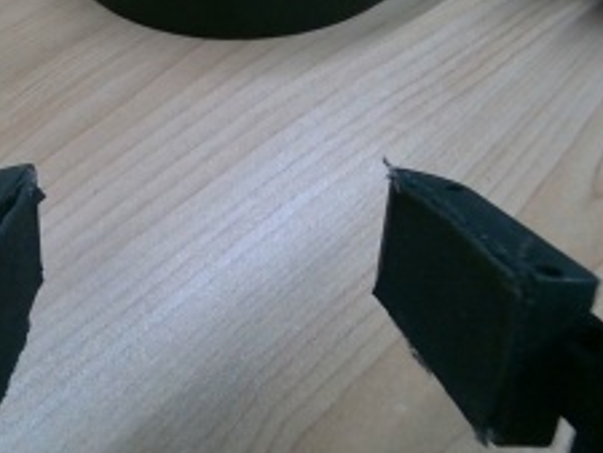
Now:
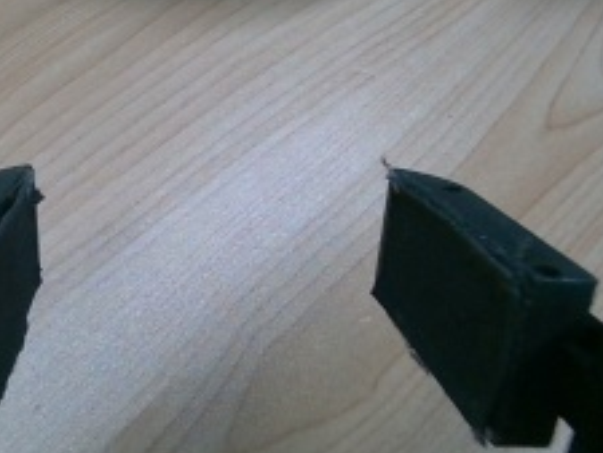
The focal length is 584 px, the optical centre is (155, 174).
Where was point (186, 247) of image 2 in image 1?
[209, 319]
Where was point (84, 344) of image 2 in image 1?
[100, 427]
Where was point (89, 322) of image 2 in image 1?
[106, 402]
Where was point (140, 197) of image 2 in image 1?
[161, 260]
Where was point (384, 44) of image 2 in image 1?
[417, 97]
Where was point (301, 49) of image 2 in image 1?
[329, 100]
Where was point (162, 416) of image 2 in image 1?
out of view
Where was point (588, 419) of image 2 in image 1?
on the gripper
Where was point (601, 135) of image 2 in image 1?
out of view
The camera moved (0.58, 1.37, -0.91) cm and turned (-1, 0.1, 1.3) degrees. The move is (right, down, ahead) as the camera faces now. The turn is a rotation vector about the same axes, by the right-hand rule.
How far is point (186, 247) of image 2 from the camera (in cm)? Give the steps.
Same point in image 1: (209, 319)
Lens distortion: small
Without the rotation = (209, 319) rotated by (1, -0.1, -1.3) degrees = (211, 307)
Shift in y = 307 - 247 = 60 px
Pixels from centre = 307 - 174 = 133 px
Depth = (focal length * move down - pixels from centre * move ahead) / shift = (584 * 1.37 - 133 * (-0.91)) / 60 = (800.08 - (-121.03)) / 60 = 921.11 / 60 = 15.4 cm
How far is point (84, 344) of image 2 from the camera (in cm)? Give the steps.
Same point in image 1: (100, 427)
Lens distortion: small
Without the rotation = (100, 427) rotated by (1, -0.1, -1.3) degrees = (105, 416)
Shift in y = 416 - 344 = 72 px
Pixels from centre = 416 - 174 = 242 px
Depth = (focal length * move down - pixels from centre * move ahead) / shift = (584 * 1.37 - 242 * (-0.91)) / 72 = (800.08 - (-220.22)) / 72 = 1020.3 / 72 = 14.2 cm
